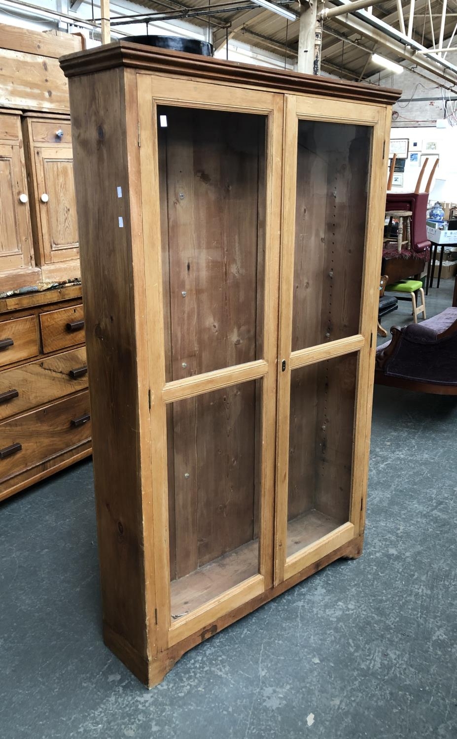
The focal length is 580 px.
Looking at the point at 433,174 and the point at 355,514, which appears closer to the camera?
the point at 355,514

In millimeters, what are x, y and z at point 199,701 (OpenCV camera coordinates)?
(-88, 1000, 1747)

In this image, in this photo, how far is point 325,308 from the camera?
2277 mm

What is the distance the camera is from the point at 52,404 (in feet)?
9.63

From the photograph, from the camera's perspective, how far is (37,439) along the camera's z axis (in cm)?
288

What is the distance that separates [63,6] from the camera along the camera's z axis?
22.1 feet

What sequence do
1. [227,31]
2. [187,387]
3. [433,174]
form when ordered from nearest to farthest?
[187,387] < [227,31] < [433,174]

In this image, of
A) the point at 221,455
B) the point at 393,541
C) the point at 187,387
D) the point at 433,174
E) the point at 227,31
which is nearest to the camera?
the point at 187,387

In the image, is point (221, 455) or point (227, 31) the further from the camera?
point (227, 31)

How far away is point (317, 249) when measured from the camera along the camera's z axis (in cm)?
222

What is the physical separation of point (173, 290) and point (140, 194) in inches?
17.1

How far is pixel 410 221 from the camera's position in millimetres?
6637

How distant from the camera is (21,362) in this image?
2748 mm

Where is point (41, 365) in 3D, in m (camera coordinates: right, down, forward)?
(-0.92, -0.02, 2.83)

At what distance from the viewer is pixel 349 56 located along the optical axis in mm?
13422

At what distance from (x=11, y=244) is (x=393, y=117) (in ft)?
46.7

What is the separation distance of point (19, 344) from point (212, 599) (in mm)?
1495

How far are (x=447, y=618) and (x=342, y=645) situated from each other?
0.42 meters

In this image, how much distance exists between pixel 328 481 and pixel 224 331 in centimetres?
87

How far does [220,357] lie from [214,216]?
0.47 m

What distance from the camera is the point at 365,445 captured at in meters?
2.32

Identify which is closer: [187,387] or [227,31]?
[187,387]

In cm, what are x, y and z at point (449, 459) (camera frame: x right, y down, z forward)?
(127, 52, 334)
